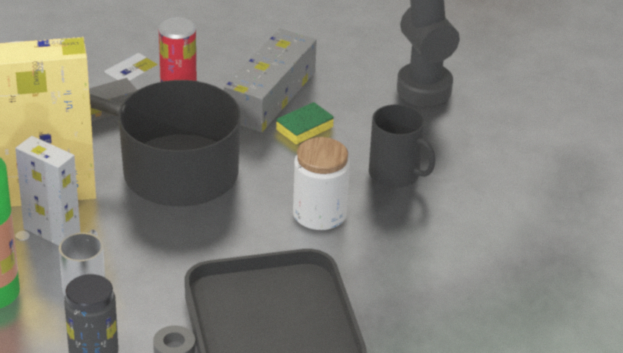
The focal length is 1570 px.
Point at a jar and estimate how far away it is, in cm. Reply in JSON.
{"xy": [91, 315], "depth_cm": 220.9}
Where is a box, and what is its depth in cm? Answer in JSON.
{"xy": [48, 190], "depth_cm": 242.5}
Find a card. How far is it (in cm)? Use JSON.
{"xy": [131, 67], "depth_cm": 288.1}
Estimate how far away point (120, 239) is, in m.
2.504
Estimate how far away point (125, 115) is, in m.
2.611
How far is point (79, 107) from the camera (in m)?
2.463
